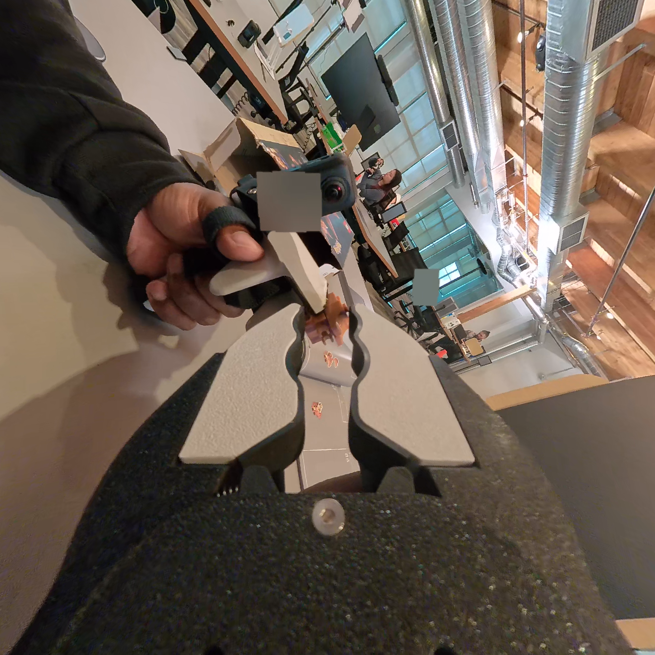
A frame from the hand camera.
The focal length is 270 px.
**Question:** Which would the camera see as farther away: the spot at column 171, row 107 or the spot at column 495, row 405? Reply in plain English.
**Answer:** It's the spot at column 495, row 405.

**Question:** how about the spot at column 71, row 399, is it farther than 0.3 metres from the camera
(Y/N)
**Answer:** N

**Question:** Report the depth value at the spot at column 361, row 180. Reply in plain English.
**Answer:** I'd say 3.484 metres.

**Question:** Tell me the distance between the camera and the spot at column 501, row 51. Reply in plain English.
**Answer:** Its depth is about 4.002 metres.

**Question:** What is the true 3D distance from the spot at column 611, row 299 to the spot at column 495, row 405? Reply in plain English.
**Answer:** About 5.811 metres apart.

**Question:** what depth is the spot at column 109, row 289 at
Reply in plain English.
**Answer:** Roughly 0.205 metres from the viewpoint.

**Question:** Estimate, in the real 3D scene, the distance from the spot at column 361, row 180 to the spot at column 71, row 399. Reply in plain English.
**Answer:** The distance is about 3.873 metres.

